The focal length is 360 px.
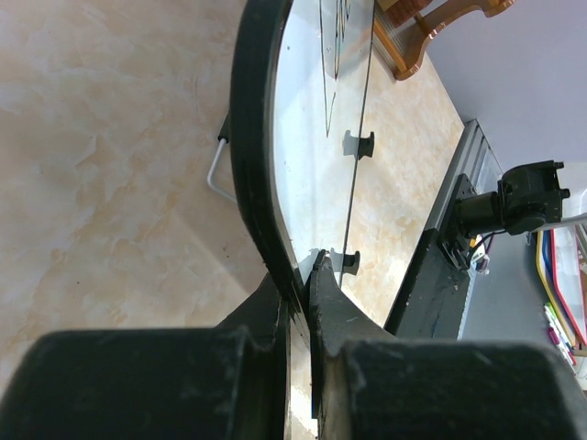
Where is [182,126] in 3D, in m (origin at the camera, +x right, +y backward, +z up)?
(-0.092, -0.282, 0.075)

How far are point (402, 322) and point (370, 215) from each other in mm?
130

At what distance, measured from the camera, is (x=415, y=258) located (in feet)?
1.610

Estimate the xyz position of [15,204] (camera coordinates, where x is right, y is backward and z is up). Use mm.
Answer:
(-158, -198, 9)

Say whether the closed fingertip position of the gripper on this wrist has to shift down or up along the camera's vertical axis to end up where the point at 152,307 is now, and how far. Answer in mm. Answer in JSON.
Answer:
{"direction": "down", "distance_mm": 38}

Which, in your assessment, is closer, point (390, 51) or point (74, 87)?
point (74, 87)

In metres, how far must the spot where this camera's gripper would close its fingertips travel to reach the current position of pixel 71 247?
0.150

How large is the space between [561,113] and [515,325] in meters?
0.432

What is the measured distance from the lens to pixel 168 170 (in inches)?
10.46

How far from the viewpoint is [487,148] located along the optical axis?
0.797m

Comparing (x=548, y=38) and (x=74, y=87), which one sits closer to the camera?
(x=74, y=87)

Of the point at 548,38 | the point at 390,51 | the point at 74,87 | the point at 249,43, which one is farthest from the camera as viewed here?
the point at 548,38

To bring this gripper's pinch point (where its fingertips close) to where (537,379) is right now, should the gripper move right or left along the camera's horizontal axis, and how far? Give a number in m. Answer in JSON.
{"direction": "right", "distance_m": 0.020}

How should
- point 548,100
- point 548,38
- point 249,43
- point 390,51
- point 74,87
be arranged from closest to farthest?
point 249,43
point 74,87
point 390,51
point 548,38
point 548,100

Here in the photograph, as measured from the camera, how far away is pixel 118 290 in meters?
0.225

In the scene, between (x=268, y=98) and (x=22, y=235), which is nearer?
(x=268, y=98)

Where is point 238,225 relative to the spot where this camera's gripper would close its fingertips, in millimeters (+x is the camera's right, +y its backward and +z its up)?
(-50, -149, 15)

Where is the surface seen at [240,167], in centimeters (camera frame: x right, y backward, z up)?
(-1.1, -6.9, 1.0)

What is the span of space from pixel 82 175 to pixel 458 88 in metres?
0.764

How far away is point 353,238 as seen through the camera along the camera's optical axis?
401 mm

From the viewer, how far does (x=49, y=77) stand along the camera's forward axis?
224 millimetres

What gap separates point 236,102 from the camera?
67 millimetres

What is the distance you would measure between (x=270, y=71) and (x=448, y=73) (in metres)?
0.807

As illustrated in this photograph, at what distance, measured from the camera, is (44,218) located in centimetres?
20.6

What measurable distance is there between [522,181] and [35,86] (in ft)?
1.800

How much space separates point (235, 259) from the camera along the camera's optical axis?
28.8cm

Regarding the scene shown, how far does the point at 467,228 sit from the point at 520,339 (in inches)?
10.84
